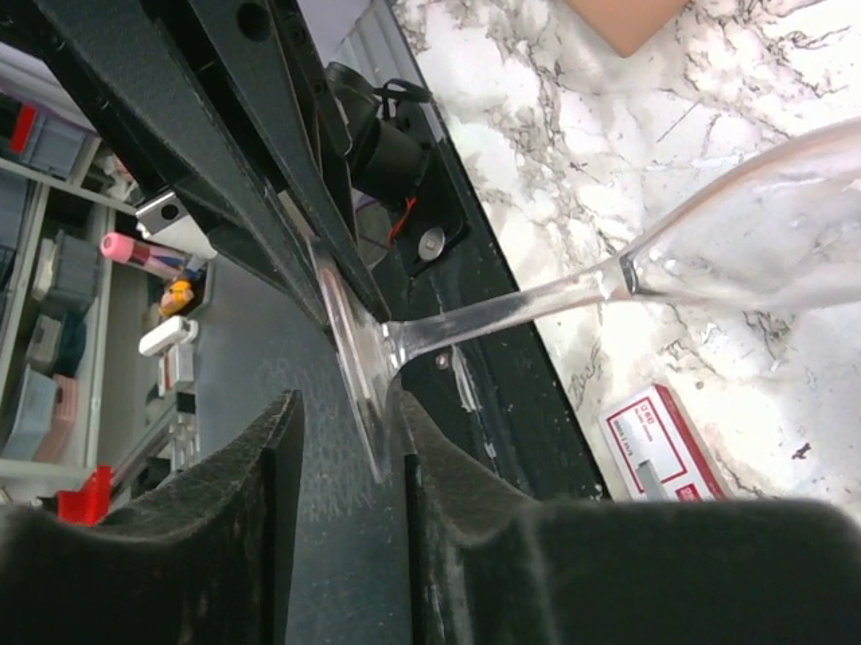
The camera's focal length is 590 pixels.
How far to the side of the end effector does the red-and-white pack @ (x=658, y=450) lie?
right: 15.0 cm
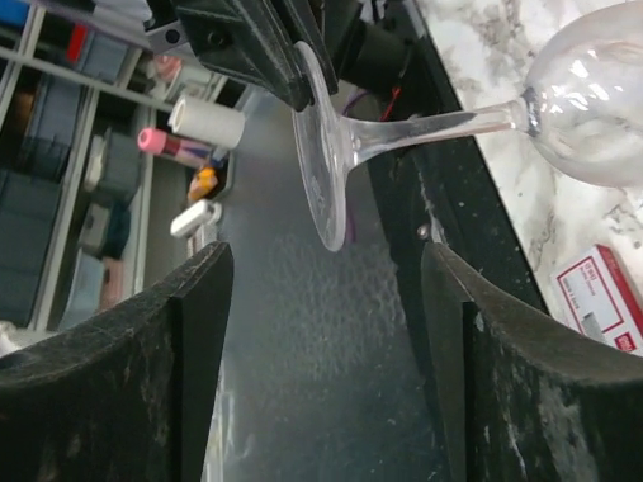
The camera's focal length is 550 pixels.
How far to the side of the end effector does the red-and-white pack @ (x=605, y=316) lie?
right: 14.7 cm
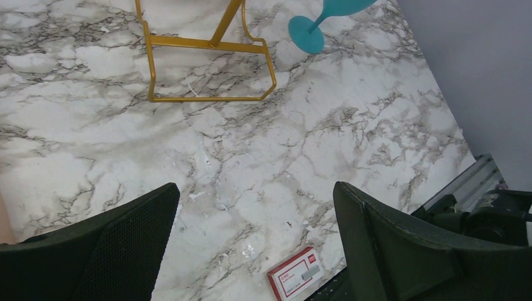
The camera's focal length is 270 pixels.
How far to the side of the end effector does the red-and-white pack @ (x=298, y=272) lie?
right: 4.4 cm
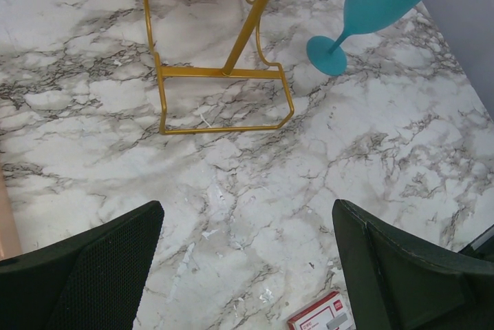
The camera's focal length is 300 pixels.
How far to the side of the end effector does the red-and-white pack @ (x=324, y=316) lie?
right: 7.6 cm
